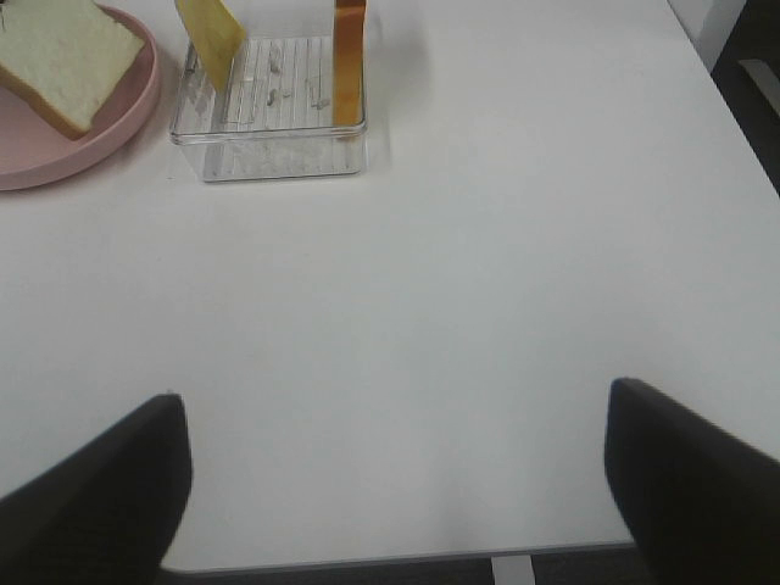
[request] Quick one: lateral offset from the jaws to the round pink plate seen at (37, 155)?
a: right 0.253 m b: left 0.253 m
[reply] b
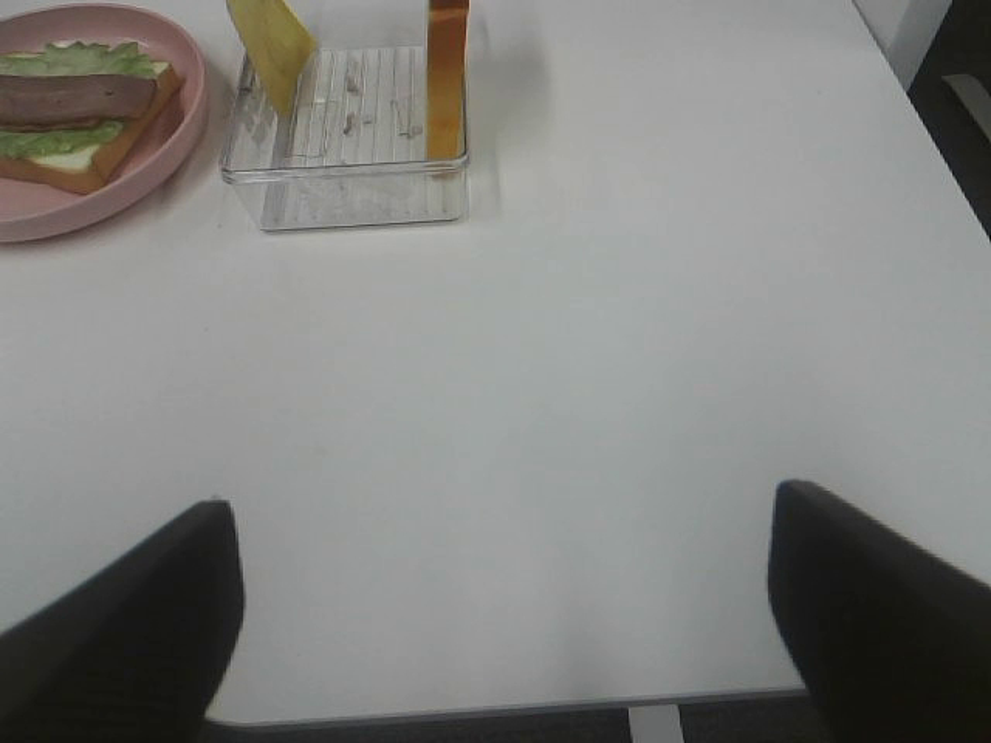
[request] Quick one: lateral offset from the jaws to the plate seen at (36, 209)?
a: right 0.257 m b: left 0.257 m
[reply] b
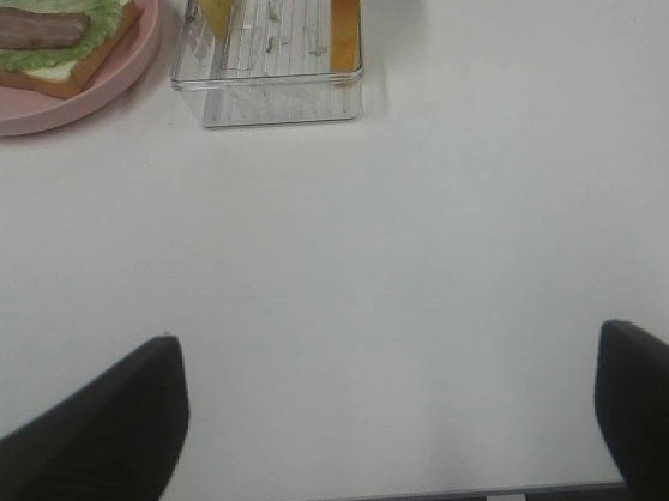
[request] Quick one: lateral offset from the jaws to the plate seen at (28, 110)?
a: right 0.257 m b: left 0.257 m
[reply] b
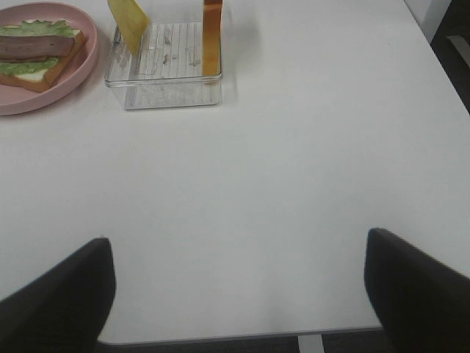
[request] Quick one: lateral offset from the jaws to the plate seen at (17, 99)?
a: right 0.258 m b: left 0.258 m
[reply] b
